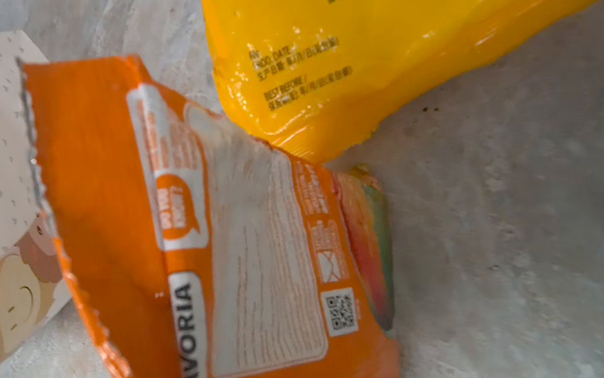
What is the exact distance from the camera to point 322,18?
16.1cm

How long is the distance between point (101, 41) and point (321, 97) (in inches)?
9.13

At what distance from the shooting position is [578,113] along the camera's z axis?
0.16 meters

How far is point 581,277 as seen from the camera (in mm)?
156

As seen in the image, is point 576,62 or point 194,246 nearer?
point 194,246

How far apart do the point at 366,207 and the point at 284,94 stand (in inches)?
1.97

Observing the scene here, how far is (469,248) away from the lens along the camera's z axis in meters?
0.17

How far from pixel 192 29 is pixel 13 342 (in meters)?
0.19

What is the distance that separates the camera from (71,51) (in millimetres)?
336

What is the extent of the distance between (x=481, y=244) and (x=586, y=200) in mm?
31

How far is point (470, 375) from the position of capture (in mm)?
167

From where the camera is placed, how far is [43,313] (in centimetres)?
21.6

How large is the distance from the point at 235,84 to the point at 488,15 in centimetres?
8.3

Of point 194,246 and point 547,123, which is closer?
point 194,246

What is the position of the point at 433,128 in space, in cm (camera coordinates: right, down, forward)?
(4.7, -2.1, 18.3)

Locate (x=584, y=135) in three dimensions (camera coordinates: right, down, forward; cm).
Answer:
(8.4, -1.5, 16.0)

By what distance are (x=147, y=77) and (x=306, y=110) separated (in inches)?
3.64

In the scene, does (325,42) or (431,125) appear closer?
(325,42)

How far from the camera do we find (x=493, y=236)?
6.65 inches

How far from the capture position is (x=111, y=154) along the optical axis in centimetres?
7.1

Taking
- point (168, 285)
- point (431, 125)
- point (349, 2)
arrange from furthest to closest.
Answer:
point (431, 125) > point (349, 2) > point (168, 285)

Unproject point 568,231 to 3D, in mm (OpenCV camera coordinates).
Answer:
(80, 13, 159)

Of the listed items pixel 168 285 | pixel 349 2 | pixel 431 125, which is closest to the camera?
pixel 168 285
